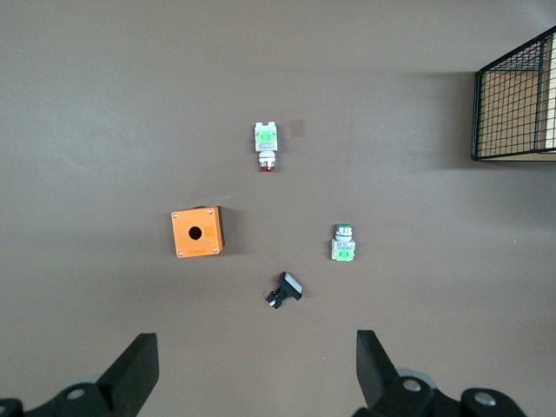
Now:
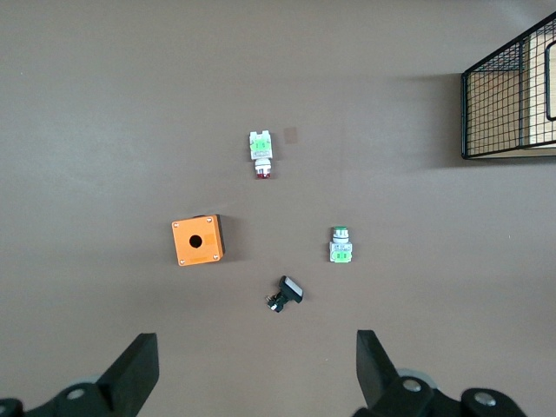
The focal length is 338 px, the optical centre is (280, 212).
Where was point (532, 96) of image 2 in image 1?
[551, 99]
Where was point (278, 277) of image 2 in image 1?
[278, 273]
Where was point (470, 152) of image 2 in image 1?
[480, 154]
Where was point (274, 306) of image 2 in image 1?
[273, 302]
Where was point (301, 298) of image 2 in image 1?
[300, 295]
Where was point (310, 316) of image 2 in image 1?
[309, 314]
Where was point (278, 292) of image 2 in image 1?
[277, 288]
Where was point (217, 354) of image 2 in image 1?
[212, 347]
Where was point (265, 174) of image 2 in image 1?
[269, 167]
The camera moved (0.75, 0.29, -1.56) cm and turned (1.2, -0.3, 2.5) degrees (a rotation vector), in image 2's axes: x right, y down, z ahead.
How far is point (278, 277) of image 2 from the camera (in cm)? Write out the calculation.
Match in image 1: (278, 273)
Lens distortion: small
With the camera's turn undone = (278, 273) rotated by (-1.2, 0.3, -2.5) degrees = (283, 280)
Parallax in x = 283 − 278 = 5 px, too small to triangulate
Estimated depth ≈ 63.6 cm
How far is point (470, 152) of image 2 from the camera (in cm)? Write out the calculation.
Match in image 1: (480, 154)
Lens distortion: small
With the camera's turn undone = (480, 154) rotated by (-1.2, 0.3, -2.5) degrees = (479, 152)
Parallax in x = 479 − 470 = 9 px, too small to triangulate
Estimated depth ≈ 61.5 cm
